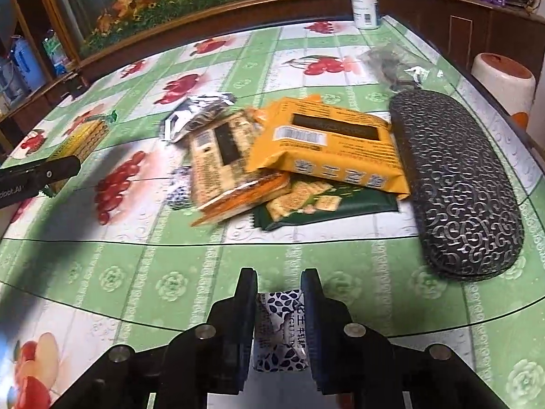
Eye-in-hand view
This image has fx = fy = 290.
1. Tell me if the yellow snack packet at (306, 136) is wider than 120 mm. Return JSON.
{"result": false}
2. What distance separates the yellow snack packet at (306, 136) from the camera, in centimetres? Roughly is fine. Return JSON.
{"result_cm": 17}
